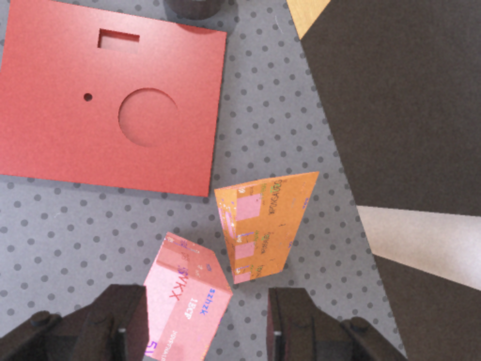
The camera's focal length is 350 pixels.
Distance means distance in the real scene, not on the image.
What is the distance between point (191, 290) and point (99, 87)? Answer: 0.187 meters
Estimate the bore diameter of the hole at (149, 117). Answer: 0.048 meters
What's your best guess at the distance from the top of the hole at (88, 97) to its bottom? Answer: 0.006 meters
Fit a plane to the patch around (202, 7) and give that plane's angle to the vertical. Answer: 3°
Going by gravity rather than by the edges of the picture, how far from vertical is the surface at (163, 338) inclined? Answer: 90°
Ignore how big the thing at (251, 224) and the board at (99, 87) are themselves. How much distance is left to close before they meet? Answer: 0.005 meters
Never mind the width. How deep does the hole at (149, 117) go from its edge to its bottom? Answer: 0.004 meters
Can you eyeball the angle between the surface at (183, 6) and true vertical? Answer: 4°
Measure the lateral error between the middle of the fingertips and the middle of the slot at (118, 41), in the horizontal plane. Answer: 0.170 meters
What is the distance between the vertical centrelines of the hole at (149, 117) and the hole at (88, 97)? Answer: 0.049 meters
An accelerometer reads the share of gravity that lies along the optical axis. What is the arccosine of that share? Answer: 9°
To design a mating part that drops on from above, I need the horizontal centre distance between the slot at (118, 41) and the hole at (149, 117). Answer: 0.065 meters
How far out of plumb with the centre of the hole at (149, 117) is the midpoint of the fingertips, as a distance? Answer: 0.105 meters
